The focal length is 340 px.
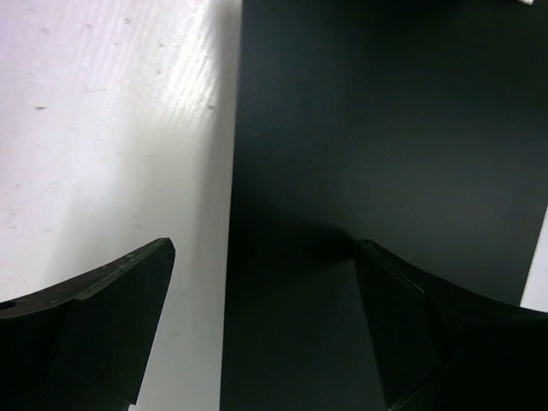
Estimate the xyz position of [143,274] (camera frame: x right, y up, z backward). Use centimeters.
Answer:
(-4.7, -2.3, -11.8)

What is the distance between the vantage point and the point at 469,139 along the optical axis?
0.206m

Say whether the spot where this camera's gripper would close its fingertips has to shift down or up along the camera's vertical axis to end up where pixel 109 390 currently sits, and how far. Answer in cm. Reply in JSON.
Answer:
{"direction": "down", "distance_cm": 3.5}

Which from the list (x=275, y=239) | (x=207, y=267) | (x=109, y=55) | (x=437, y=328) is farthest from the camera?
(x=207, y=267)

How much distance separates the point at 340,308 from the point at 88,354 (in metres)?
0.113

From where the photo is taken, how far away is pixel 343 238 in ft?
0.518

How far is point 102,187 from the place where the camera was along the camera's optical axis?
7.37 inches

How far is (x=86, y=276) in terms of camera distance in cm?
9.8

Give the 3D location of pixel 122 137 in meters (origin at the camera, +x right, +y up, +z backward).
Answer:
(-0.085, 0.040, -0.184)

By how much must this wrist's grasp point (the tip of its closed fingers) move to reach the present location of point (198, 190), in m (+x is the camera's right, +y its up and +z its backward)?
(-0.041, 0.028, -0.050)

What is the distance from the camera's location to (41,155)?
0.177m

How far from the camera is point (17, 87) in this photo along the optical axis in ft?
0.553

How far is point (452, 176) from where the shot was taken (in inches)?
8.20

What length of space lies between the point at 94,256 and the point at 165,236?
4.2cm

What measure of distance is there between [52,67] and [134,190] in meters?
0.074

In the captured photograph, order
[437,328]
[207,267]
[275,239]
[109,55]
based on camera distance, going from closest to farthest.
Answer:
[437,328]
[275,239]
[109,55]
[207,267]

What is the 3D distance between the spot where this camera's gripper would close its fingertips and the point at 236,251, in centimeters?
1.2

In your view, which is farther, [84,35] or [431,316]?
[84,35]

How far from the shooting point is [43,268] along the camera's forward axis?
0.189 m

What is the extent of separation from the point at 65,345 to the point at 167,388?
173mm

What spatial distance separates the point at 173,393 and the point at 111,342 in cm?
15.5

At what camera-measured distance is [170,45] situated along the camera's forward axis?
181 millimetres

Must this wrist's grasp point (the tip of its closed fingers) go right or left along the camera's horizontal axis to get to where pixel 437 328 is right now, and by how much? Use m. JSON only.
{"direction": "right", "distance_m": 0.042}

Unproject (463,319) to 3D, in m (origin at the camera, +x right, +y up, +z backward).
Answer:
(0.037, -0.021, -0.065)

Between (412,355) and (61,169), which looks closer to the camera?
(412,355)

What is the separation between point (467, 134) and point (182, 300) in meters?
0.205
